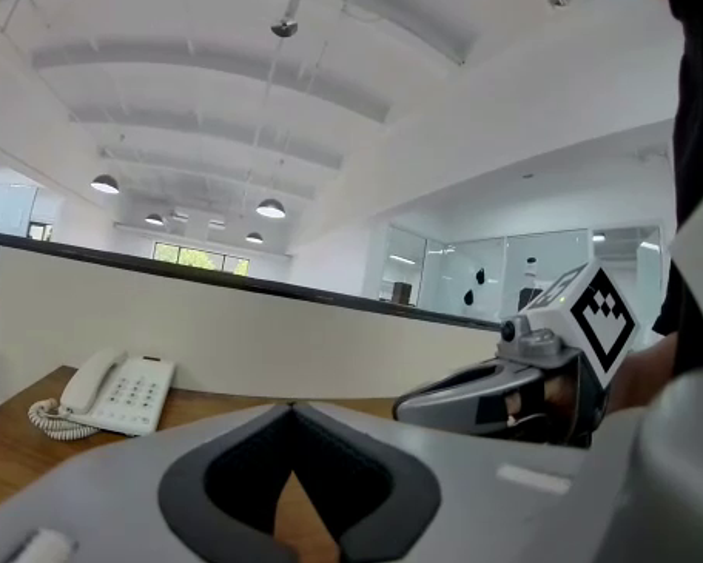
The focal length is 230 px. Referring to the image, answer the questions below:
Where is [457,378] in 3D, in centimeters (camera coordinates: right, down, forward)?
(9.7, 8.4, 19.9)

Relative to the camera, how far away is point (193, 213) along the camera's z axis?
4763 mm

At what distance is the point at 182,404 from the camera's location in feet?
1.154

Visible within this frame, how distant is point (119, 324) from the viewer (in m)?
0.335

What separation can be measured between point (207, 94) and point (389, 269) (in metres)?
4.133

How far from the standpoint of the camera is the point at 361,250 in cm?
401.4

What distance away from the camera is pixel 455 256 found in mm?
4558

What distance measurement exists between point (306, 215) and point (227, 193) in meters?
1.954

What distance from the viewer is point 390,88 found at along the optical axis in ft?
9.133

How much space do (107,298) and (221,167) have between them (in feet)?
16.378

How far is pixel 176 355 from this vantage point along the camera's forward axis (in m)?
0.399

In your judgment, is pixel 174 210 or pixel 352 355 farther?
pixel 174 210

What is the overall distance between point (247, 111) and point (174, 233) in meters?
3.486

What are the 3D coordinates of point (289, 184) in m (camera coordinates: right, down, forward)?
(-1.284, -2.135, 4.735)

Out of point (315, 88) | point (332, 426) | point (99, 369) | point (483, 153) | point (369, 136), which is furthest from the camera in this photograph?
point (369, 136)

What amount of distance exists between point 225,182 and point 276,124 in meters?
1.968

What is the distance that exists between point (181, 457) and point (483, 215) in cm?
435.4

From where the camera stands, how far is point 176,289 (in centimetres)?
40.3

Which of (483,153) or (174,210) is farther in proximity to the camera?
(174,210)

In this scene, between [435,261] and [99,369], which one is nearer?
[99,369]

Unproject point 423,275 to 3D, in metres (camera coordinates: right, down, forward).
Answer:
(1.374, -0.121, 4.537)

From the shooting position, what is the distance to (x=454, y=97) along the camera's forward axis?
2.134 metres

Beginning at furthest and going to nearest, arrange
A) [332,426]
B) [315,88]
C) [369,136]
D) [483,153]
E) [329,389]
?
[369,136]
[315,88]
[483,153]
[329,389]
[332,426]
